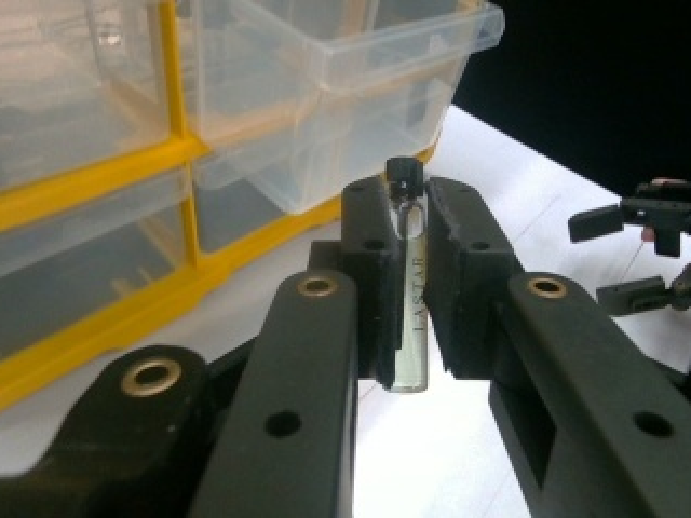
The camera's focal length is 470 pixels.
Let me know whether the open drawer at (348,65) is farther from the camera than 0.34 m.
no
